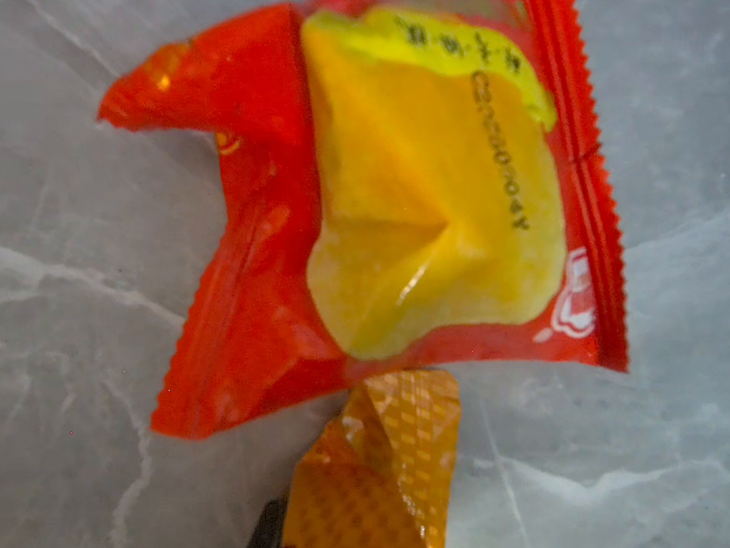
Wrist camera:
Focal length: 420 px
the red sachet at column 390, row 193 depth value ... 6.4 cm
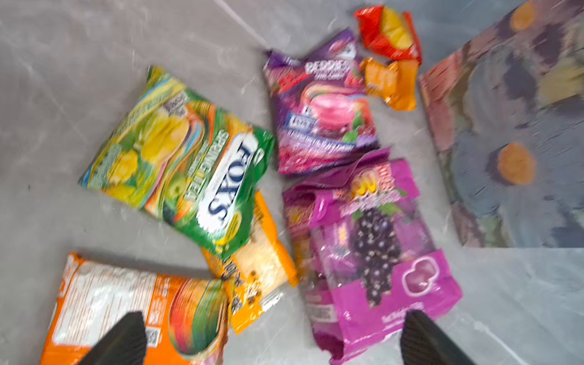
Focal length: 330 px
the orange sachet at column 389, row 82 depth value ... 42.1 cm
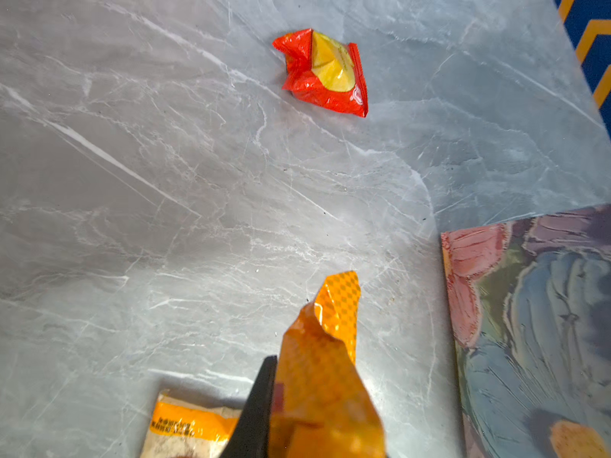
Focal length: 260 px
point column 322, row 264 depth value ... 24.2 cm
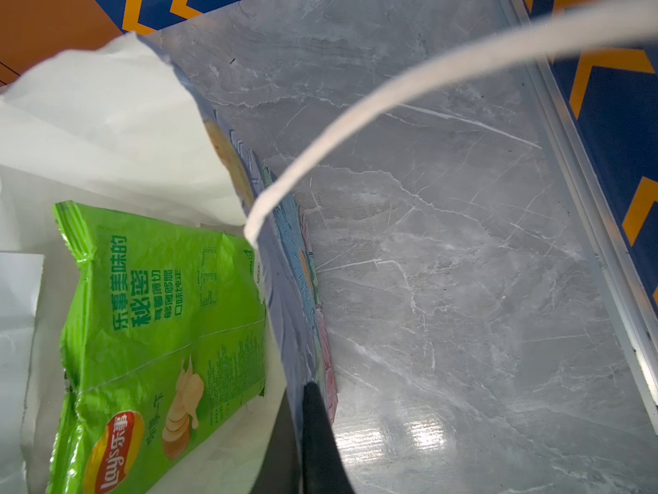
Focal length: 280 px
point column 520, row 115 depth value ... 36.3 cm
